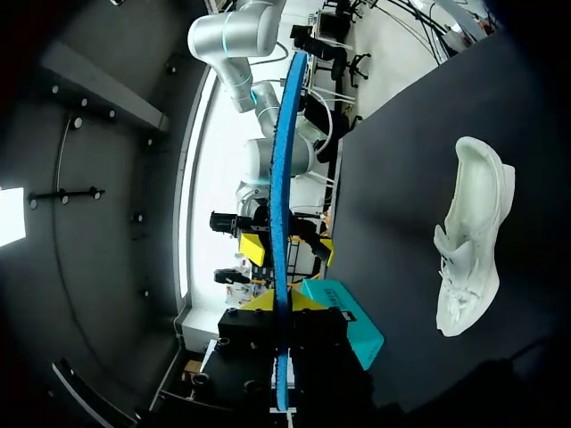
Input: Point column 188, row 207 is how far from the camera? Report lengths in m. Return JSON.
Output: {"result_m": 3.05}
Input: Where along the depth axis is point column 177, row 317, counting from the camera? Report lengths in m. Return JSON.
Output: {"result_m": 2.88}
Input: Compute the depth of point column 187, row 239 in camera coordinates. Report lengths in m. Return JSON.
Output: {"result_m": 3.15}
Input: depth of point column 219, row 177
Report lengths in m. Return JSON.
Output: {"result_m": 3.06}
